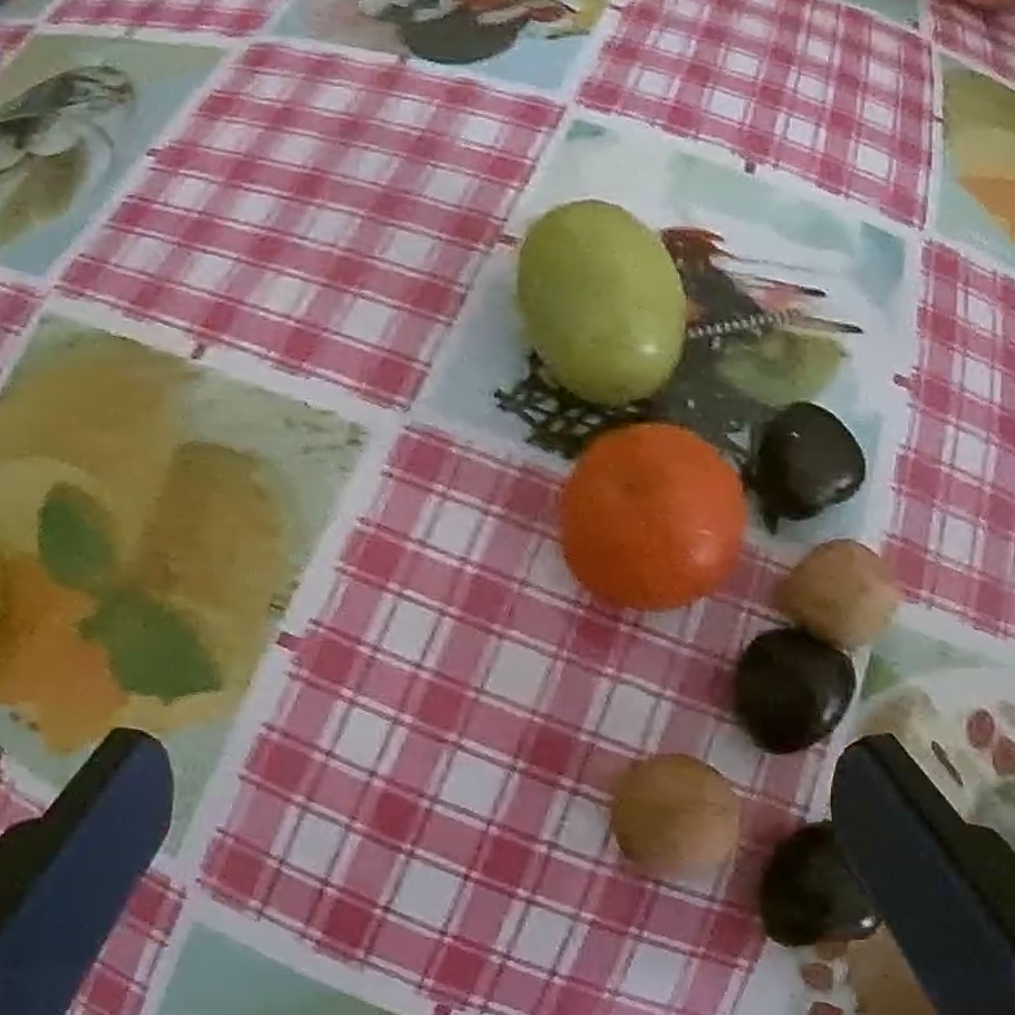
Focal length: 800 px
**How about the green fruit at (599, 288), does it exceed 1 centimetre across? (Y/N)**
Y

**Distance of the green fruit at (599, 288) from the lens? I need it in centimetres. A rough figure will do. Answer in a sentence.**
From the lens, the green fruit at (599, 288) is about 17 centimetres away.

